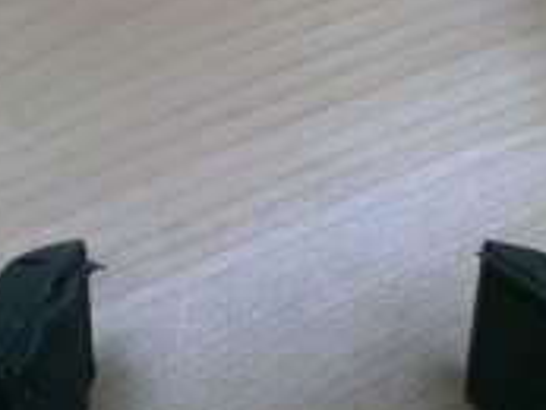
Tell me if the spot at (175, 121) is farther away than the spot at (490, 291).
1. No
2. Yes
2
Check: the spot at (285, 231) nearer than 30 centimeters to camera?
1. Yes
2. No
1
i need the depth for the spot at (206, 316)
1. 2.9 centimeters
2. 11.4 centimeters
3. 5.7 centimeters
2
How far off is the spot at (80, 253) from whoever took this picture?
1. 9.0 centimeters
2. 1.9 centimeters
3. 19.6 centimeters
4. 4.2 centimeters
1
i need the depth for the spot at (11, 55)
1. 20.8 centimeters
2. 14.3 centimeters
2
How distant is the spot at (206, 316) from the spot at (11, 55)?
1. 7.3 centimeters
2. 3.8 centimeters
1
